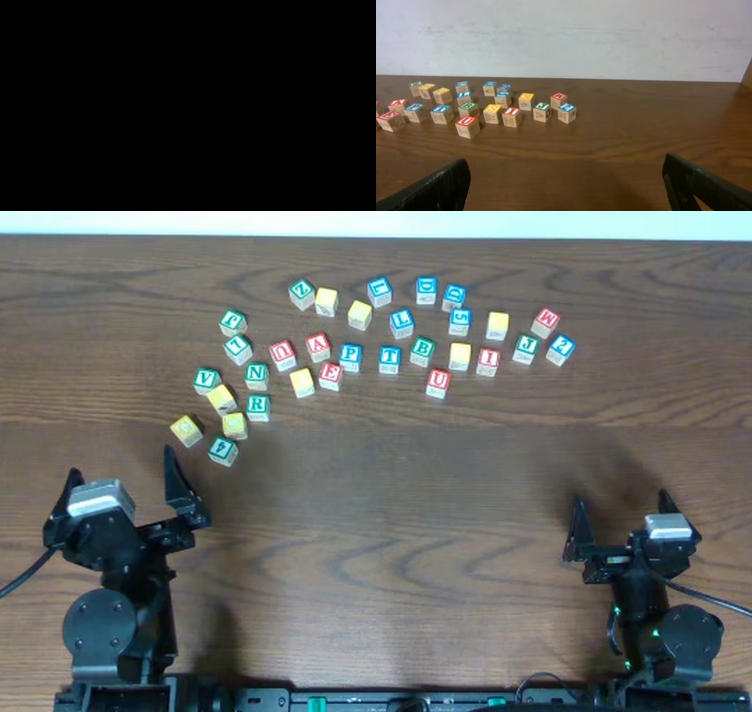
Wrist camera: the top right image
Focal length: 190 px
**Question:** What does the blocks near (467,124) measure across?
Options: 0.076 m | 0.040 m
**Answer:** 0.040 m

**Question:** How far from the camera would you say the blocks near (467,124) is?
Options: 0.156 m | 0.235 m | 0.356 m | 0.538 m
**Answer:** 0.356 m

